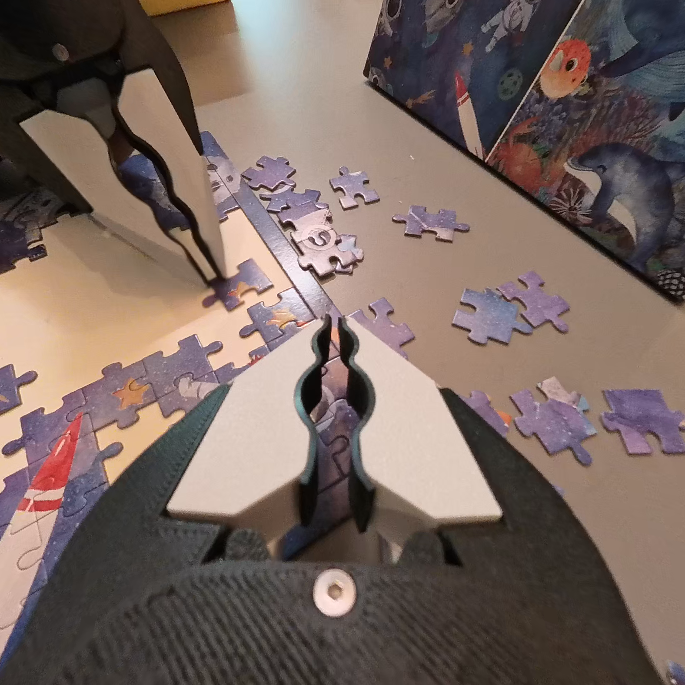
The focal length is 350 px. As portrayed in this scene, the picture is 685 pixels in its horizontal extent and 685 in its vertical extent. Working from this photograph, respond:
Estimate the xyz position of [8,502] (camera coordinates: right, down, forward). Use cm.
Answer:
(-15.2, 7.3, 15.5)

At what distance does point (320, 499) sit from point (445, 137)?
280mm

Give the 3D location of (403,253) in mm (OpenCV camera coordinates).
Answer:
(39, -57, 226)

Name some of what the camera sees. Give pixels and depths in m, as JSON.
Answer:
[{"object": "picture-covered puzzle box", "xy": [596, 114], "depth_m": 0.207}]

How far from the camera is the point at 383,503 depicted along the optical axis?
69 millimetres

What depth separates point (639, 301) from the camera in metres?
0.20

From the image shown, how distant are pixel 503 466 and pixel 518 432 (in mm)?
112

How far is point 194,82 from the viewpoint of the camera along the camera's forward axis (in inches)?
12.83

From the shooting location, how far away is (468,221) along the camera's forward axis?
23.8cm

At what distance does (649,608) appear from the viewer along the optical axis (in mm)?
136

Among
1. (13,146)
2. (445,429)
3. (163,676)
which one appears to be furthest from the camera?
(13,146)

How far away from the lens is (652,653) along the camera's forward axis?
129mm

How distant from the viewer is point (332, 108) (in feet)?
1.00

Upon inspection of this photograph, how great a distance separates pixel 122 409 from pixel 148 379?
0.02 metres

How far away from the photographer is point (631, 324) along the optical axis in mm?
198

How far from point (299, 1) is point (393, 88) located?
222mm

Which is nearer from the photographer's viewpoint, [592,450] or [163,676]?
[163,676]

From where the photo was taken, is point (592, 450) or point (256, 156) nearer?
point (592, 450)
